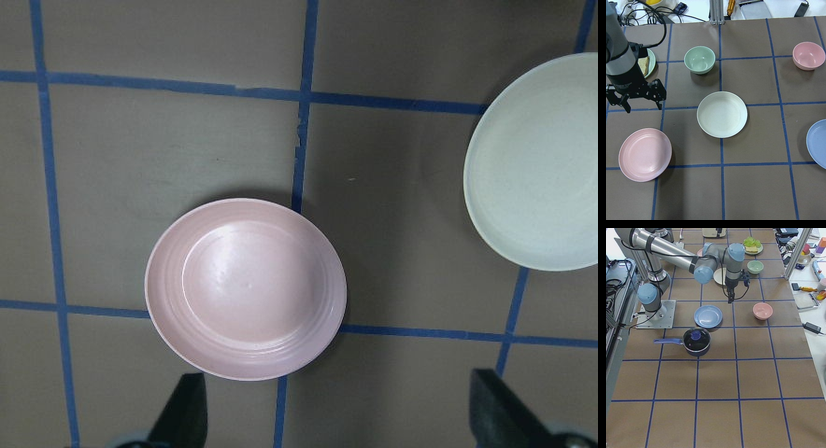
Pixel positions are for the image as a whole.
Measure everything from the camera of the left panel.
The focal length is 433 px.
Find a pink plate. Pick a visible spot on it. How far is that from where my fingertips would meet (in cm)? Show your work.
Where the fingertips would meet: at (335, 381), depth ~ 16.0 cm
Pink plate: at (245, 290), depth ~ 45.8 cm
Ahead = object depth - fingertip depth = 45.8 - 16.0 = 29.8 cm
Right of the fingertips ~ -7.2 cm
Down from the fingertips ~ 1.1 cm
Total distance = sqrt(ahead**2 + right**2 + down**2) = sqrt(29.8**2 + (-7.2)**2 + 1.1**2) = 30.7 cm
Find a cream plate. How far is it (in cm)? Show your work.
Location: (537, 163)
Edges: (530, 69), (530, 268)
Apparent size = 268 - 69 = 199 px
True size ~ 18.5 cm
Depth = focal length * true size / apparent size = 433 * 18.5 / 199 = 40.3 cm
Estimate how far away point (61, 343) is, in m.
0.48
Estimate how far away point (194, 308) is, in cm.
46.3
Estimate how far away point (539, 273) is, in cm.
45.4
